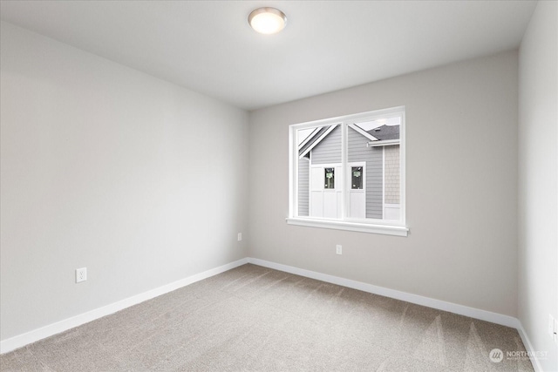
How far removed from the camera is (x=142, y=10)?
190 centimetres

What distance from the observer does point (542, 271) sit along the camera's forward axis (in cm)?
171

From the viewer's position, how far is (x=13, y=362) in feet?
6.15

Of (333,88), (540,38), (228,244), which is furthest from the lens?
(228,244)

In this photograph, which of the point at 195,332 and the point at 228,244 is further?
the point at 228,244

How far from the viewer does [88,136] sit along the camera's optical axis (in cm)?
249

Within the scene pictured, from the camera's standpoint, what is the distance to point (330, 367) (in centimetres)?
185

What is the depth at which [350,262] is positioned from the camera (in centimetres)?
333

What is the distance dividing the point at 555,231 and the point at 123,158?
11.2ft

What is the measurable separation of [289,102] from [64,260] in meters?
3.18

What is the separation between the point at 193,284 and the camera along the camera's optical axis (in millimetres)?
3396

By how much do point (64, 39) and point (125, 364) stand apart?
2.64m

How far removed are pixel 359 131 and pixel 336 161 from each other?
51cm

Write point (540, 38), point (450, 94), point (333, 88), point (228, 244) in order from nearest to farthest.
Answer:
point (540, 38)
point (450, 94)
point (333, 88)
point (228, 244)

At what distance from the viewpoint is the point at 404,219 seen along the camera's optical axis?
9.81ft

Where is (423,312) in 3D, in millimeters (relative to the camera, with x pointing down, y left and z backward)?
(1252, -1429, -2658)

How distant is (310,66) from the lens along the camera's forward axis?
2.78m

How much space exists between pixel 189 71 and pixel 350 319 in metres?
3.01

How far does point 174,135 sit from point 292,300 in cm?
237

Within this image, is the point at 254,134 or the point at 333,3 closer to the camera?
the point at 333,3

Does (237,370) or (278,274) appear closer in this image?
(237,370)

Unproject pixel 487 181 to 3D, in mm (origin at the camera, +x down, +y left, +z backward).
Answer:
(-40, -1933, -2484)

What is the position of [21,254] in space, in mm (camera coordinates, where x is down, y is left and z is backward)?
(540, 2019, -2104)
